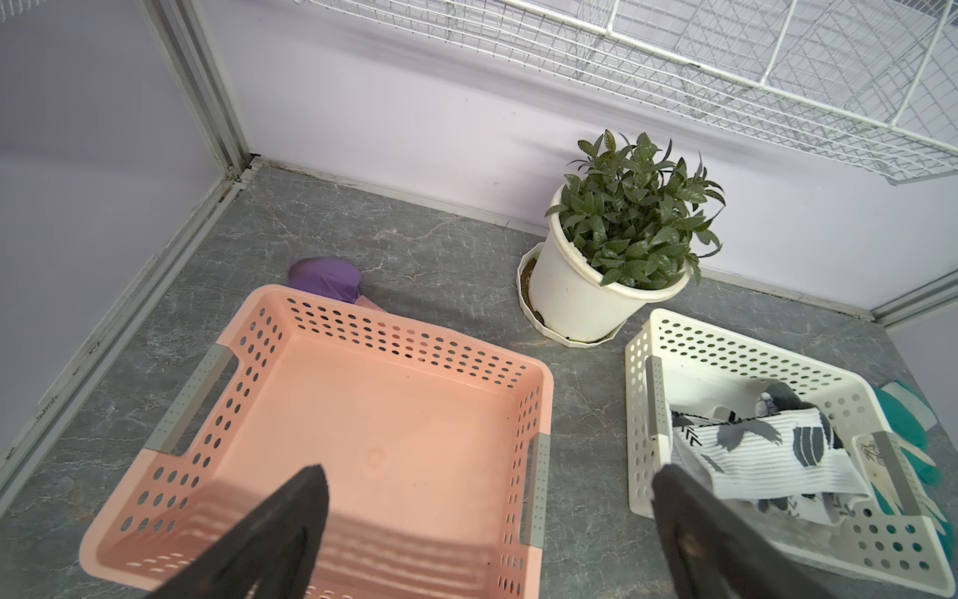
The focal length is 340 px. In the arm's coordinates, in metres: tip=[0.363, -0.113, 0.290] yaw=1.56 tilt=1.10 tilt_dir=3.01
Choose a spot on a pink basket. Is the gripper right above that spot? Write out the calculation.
Pink basket: pixel (388, 320)
Spot straight below the gripper: (416, 531)
Error right in the picture ≈ -0.051 m
Error up in the picture ≈ 0.160 m
Picture right, in the arm's axes = (cos(yaw), sin(yaw)) = (cos(1.56), sin(1.56)) = (0.011, 1.000)
Picture up, in the arm's axes = (-sin(yaw), cos(yaw)) = (-1.000, 0.011)
Move = error right * picture right + error up * picture up = -0.051 * (0.011, 1.000) + 0.160 * (-1.000, 0.011) = (-0.161, -0.049) m
Target = tip + move = (0.363, -0.113) + (-0.161, -0.049) = (0.202, -0.162) m
Distance to move = sqrt((-0.161)^2 + (-0.049)^2) = 0.168 m
Lined up (within 0.02 m)? 0.168 >= 0.02, so no
